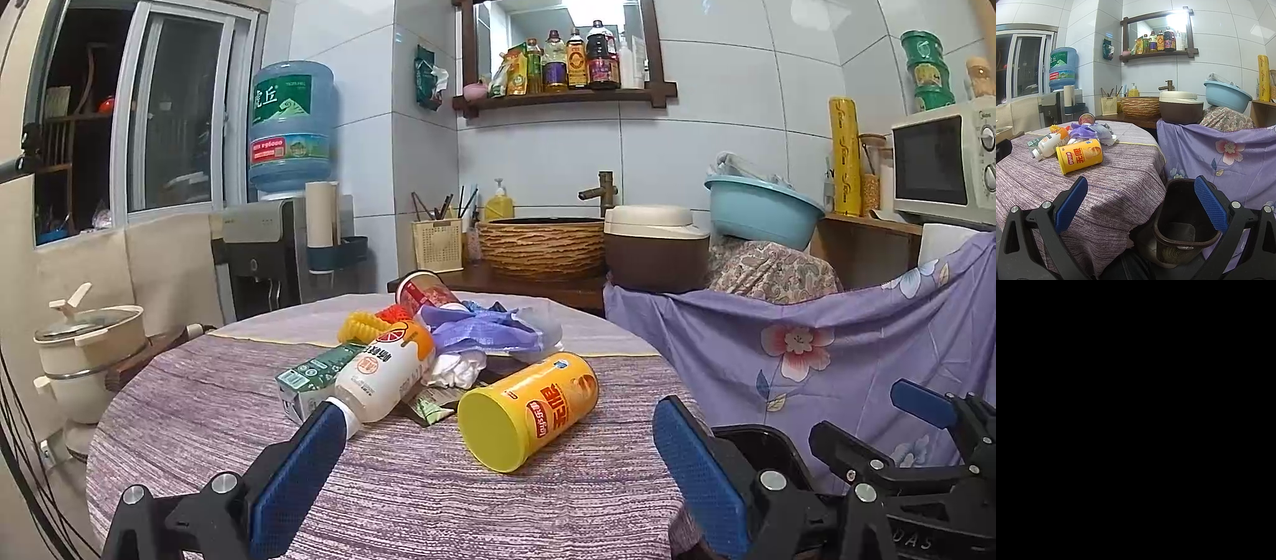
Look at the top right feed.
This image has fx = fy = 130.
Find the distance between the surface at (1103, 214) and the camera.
22.0 centimetres from the camera.

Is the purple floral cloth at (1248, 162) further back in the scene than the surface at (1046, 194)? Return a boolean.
True

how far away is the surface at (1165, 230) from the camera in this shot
52.2 centimetres from the camera.

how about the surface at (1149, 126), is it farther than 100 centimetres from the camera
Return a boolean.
False

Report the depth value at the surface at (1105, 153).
Around 40.4 centimetres.

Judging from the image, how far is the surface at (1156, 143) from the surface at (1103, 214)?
Just about 31.6 centimetres.

